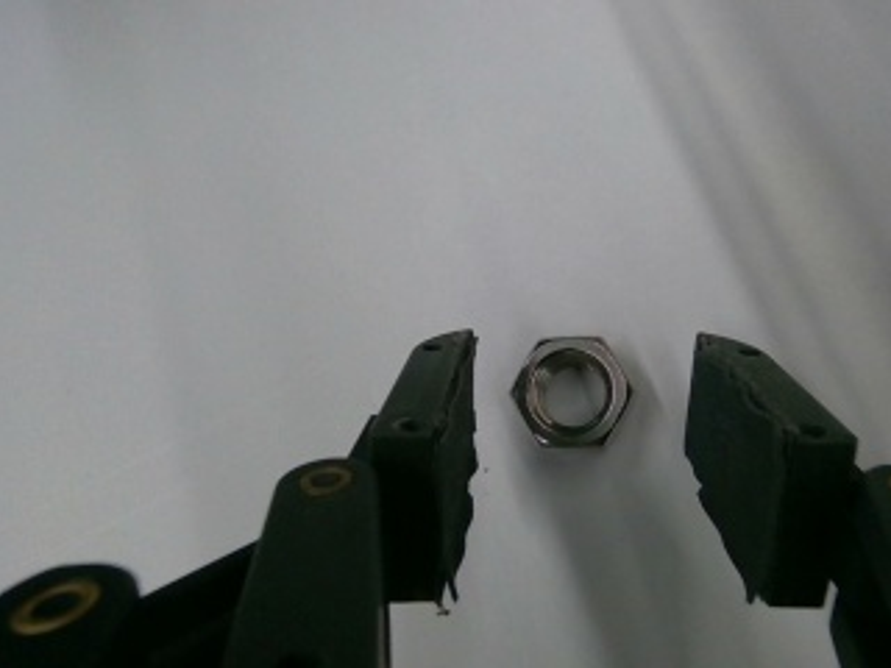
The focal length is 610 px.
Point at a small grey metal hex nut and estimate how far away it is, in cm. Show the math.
Location: (574, 352)
Edges: (513, 392), (633, 392)
Span in pixels = 633 − 513 = 120 px
Actual span ≈ 2.4 cm
Distance from the camera = focal length × actual span ÷ span in pixels = 610 × 2.4 ÷ 120 = 12.2 cm
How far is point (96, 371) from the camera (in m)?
0.145
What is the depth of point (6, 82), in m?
0.168
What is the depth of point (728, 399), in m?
0.083
